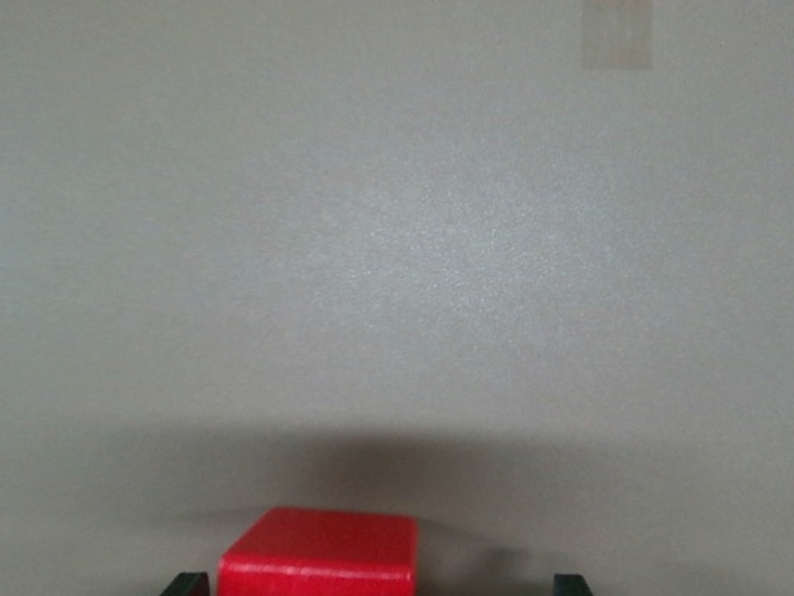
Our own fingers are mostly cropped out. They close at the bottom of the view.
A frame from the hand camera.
Wrist-cam up/down from the gripper axis toward the red block located at <316, 586> - up
fingertip-to-red block located at <316, 586> lateral offset - left 1.5 cm
